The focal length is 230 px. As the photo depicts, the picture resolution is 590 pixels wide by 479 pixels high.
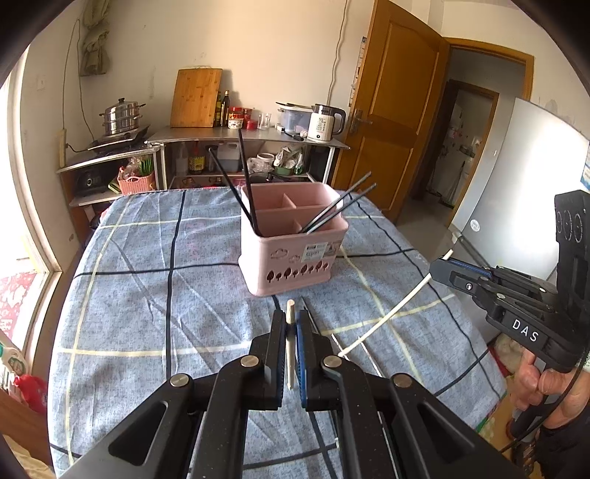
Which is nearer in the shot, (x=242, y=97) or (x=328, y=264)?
(x=328, y=264)

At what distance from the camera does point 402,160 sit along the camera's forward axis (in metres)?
1.565

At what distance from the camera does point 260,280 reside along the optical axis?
0.331 meters

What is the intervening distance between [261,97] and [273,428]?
1.728 meters

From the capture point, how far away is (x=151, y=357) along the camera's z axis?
229mm

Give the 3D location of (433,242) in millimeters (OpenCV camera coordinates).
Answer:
(1527, -168, 2111)

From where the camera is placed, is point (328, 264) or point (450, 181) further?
point (450, 181)

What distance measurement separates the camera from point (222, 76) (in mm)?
1111

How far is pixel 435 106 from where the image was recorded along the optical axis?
4.075 ft

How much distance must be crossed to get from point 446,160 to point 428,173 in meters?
0.492

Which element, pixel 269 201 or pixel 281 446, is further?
pixel 269 201

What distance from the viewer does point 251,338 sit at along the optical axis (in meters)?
0.283

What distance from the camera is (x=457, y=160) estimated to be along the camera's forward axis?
2.755m

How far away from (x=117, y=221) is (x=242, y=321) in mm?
404

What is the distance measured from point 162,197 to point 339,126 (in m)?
1.139

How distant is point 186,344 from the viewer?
10.06 inches

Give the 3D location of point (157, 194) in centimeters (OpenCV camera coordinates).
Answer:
(-36.3, -17.1, 51.6)
